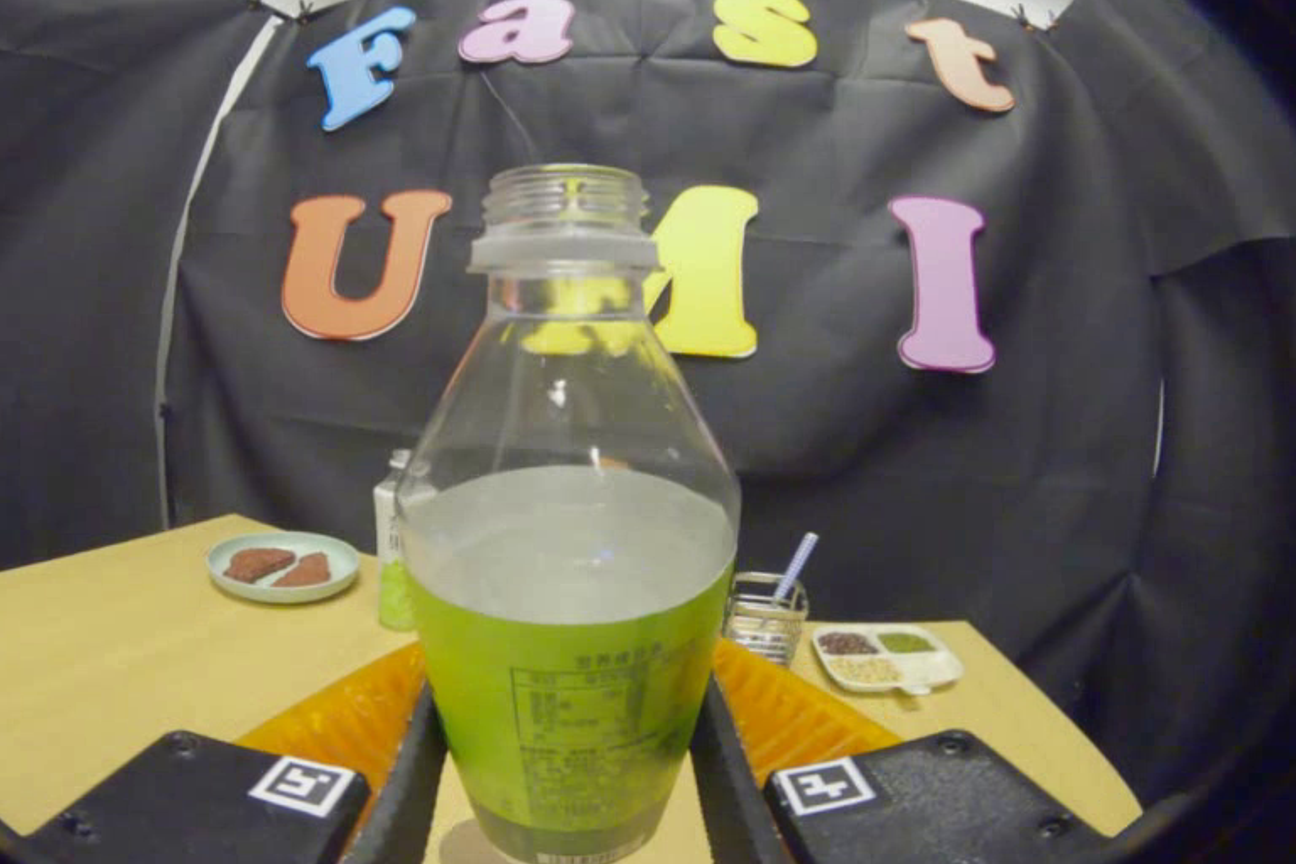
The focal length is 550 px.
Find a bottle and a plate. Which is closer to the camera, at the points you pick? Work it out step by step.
Bottle: pixel (571, 490), depth: about 8.5 cm
Plate: pixel (301, 540), depth: about 66.3 cm
Comparison: 8.5 < 66.3
Closer to the camera: bottle
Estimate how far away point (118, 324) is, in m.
0.748
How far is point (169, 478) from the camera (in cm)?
87.2
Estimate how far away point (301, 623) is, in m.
0.482
